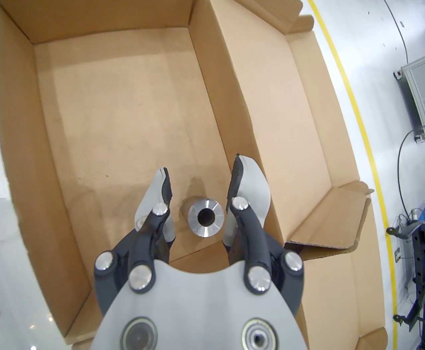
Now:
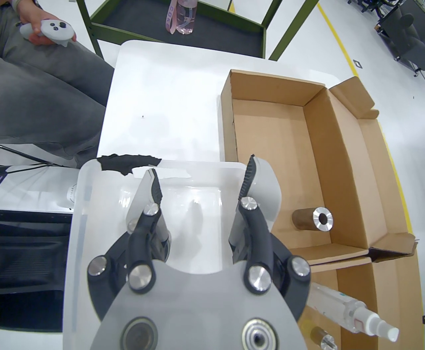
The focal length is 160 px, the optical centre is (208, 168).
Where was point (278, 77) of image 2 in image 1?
out of view
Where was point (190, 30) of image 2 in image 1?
out of view
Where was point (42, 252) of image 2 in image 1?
out of view
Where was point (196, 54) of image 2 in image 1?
out of view
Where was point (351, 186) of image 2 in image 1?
[253, 149]
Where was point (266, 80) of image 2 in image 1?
out of view
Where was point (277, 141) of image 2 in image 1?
[143, 97]
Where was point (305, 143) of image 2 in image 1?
[196, 89]
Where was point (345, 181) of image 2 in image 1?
[247, 142]
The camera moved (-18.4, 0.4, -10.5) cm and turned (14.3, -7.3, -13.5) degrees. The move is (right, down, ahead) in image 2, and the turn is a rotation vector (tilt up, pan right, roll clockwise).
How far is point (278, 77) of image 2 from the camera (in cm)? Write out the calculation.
Same point in image 1: out of view, so can't triangulate
Depth: about 29.5 cm
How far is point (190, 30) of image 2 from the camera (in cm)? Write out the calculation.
Same point in image 1: out of view, so can't triangulate
Depth: about 63.5 cm
